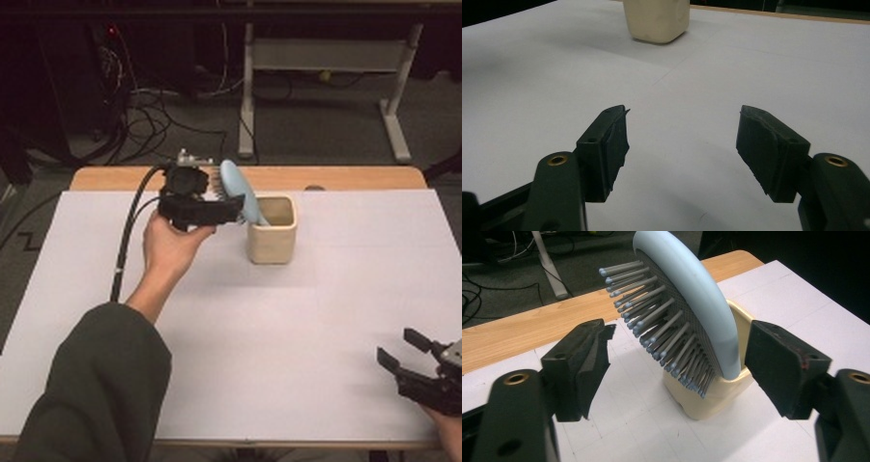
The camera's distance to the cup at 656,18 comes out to 0.281 m.
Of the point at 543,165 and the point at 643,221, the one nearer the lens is the point at 543,165.
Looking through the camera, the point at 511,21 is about 0.464 m away.
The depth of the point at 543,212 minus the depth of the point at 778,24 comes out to -0.294 m.
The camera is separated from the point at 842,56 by 0.250 m.
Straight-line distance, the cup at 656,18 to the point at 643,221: 0.248 m.
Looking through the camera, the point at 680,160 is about 0.155 m away.
